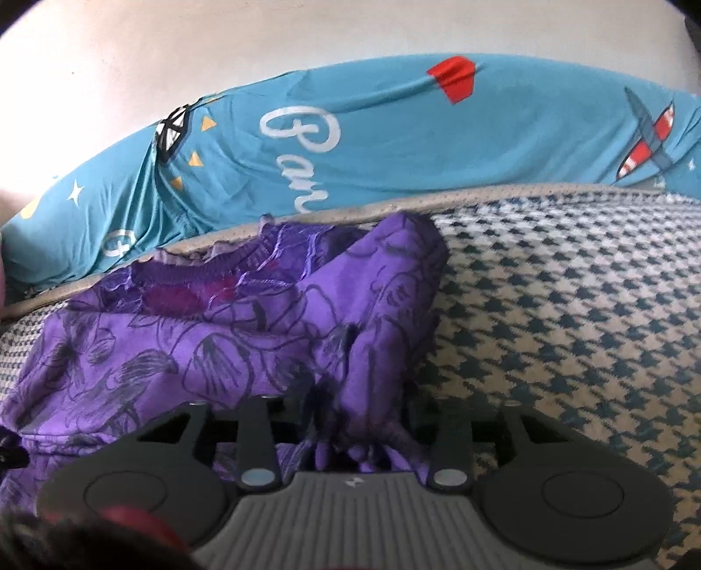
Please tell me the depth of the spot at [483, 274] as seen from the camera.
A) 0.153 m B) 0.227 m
B
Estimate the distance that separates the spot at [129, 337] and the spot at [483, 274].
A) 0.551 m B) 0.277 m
B
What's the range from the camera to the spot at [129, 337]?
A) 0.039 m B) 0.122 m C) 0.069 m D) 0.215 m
D
